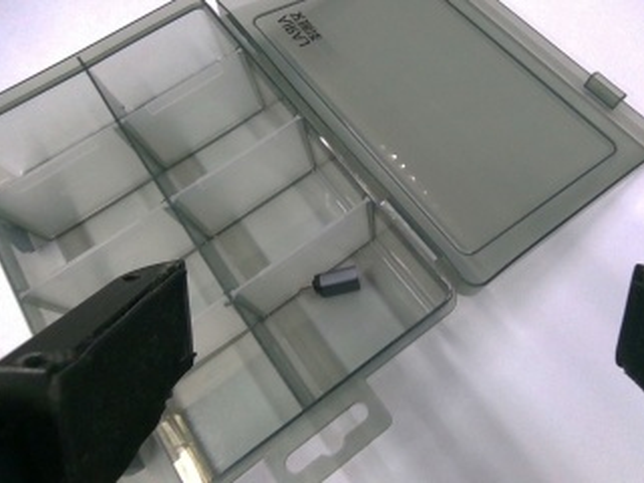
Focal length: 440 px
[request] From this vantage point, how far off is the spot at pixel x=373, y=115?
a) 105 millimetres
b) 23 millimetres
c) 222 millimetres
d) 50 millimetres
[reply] c
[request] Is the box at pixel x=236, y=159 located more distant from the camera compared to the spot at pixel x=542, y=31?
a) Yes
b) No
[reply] b
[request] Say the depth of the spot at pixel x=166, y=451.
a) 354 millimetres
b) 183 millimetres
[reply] b
